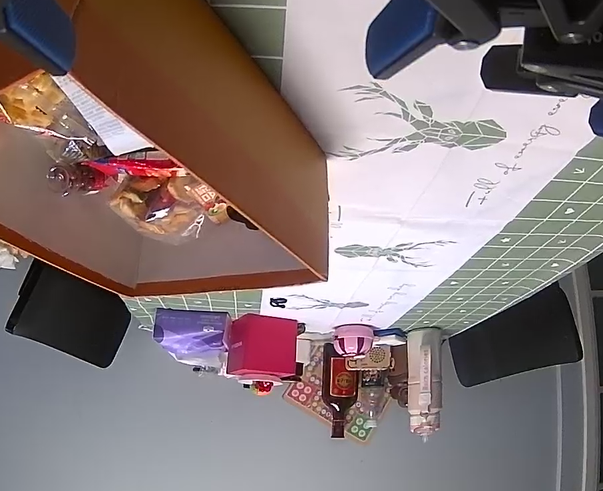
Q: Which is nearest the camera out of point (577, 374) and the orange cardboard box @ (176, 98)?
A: orange cardboard box @ (176, 98)
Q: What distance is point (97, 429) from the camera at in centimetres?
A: 117.3
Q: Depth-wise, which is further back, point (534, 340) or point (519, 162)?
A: point (534, 340)
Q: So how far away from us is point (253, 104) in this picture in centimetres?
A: 31.3
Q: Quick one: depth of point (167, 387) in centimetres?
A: 124.3
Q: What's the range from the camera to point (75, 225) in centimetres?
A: 42.1
